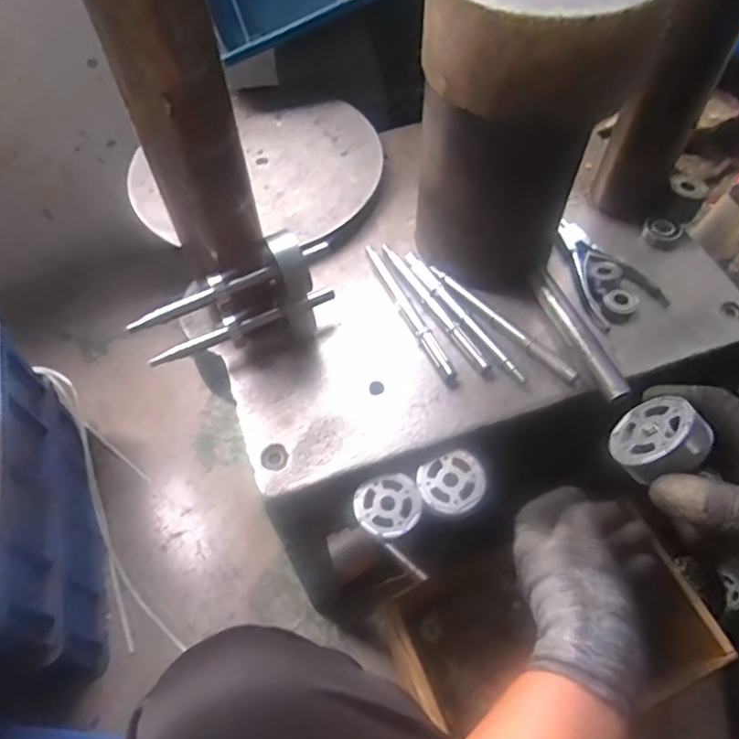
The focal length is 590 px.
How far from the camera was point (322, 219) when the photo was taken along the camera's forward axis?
22.35 inches

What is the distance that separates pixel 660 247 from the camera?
1.873 ft

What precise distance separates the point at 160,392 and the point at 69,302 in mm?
268

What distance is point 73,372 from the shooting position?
104.2 centimetres

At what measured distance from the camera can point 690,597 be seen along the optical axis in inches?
24.41

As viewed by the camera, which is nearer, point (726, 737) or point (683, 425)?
point (683, 425)

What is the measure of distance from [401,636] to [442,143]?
0.476 meters

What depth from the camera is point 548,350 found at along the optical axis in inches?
19.83

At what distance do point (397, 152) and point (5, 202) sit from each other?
723 millimetres

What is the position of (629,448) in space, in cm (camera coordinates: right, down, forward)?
(15.6, 4.8, 35.9)

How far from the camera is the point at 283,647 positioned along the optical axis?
1.202 ft

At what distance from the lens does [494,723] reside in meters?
0.320

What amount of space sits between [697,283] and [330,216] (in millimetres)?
344

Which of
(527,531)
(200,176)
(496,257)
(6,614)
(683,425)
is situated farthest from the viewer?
(6,614)

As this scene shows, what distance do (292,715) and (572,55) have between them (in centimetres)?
41.0

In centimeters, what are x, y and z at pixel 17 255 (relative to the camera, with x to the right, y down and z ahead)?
(-62.9, -20.4, 103.8)

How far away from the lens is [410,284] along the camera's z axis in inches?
21.29

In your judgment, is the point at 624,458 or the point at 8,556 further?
the point at 8,556

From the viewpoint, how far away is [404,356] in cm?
51.1

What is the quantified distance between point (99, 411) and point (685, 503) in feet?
3.020

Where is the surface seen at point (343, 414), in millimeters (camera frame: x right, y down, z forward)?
(-22, 37, 479)

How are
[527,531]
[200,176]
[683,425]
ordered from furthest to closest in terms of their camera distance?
[527,531] → [200,176] → [683,425]

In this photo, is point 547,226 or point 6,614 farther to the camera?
point 6,614
